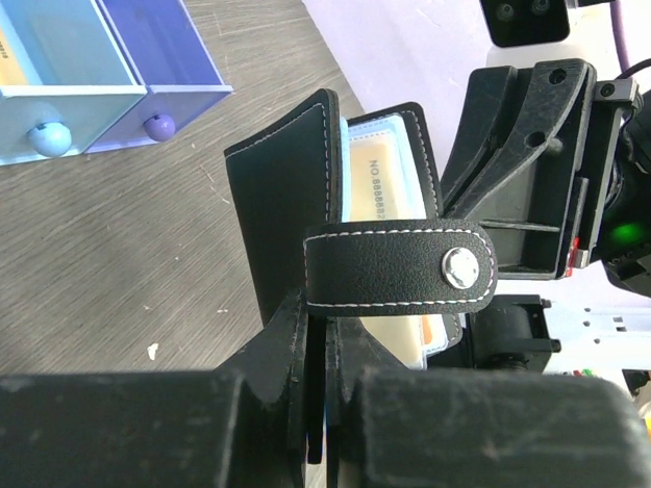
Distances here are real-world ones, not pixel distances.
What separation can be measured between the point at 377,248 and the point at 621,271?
27.3cm

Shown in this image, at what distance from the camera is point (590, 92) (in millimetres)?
205

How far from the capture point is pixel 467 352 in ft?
1.533

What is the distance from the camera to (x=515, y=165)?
0.633 ft

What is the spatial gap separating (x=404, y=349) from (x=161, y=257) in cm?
20.3

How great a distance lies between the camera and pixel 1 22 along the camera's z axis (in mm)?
263

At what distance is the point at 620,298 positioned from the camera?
44.9cm

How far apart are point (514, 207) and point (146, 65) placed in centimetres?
27.0

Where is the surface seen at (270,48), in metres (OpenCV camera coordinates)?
(-0.064, -0.228, 0.521)

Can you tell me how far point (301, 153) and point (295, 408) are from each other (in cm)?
8.3

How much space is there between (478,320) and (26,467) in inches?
18.50

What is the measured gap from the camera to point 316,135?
0.134 metres

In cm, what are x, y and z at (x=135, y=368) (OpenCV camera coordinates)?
(-11.2, 7.4, 26.3)

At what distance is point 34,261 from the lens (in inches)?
9.43

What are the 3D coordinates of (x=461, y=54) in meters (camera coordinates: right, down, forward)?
(0.188, -0.261, 0.618)

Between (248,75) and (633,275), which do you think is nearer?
(633,275)

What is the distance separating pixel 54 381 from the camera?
33mm

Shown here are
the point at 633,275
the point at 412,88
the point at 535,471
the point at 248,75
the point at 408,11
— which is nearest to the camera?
the point at 535,471

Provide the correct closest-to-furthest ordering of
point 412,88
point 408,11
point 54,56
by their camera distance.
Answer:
point 54,56 → point 408,11 → point 412,88

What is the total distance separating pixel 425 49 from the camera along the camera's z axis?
0.631 m

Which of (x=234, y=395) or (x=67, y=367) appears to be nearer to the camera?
(x=234, y=395)

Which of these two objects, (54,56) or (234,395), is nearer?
(234,395)

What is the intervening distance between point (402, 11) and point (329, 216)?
0.587 metres
